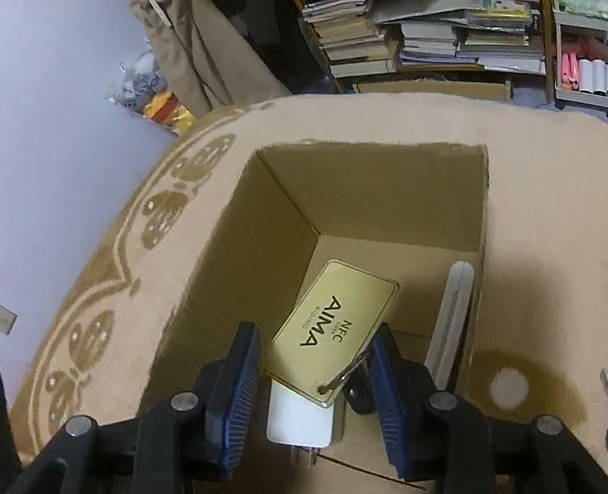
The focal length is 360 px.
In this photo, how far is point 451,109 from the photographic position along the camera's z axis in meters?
0.339

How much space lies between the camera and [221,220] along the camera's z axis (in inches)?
8.10

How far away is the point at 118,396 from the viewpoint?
0.311 m

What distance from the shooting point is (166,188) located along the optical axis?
48.9 cm

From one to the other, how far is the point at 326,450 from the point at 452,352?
0.111 meters

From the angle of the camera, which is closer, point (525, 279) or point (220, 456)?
point (220, 456)

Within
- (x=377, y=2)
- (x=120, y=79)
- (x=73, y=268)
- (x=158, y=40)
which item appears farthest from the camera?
(x=73, y=268)

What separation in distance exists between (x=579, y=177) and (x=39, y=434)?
67.8cm

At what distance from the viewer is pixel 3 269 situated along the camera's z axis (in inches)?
34.91

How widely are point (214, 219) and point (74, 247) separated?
0.997 m

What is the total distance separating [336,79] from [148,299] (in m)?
0.965

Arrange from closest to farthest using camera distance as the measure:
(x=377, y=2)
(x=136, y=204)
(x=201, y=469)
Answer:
(x=201, y=469)
(x=136, y=204)
(x=377, y=2)

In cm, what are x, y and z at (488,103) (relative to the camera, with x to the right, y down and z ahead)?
(19.6, -15.3, 32.9)

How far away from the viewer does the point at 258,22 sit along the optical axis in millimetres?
1010

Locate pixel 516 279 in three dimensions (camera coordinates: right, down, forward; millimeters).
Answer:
(151, 24, 224)

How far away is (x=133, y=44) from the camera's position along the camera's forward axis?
102.4 cm

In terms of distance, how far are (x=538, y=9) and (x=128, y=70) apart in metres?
1.257

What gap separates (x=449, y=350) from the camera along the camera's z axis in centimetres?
17.3

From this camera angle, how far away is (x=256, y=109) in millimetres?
497

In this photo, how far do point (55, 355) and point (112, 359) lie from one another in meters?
0.160

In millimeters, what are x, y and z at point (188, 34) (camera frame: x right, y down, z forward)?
(-344, -622, 895)

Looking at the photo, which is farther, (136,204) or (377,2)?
(377,2)

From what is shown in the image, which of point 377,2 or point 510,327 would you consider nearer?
point 510,327
